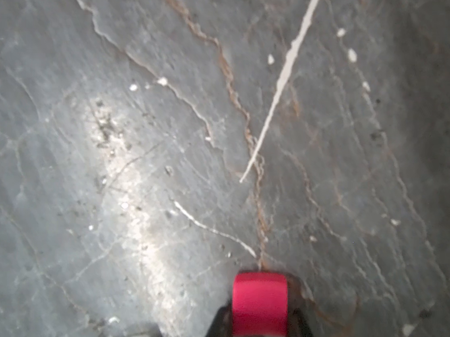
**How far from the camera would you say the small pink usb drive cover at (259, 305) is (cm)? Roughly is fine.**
The distance between the lens and the small pink usb drive cover at (259, 305) is 9 centimetres.

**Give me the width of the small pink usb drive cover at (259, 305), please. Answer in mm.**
For the small pink usb drive cover at (259, 305), the width is 18 millimetres.

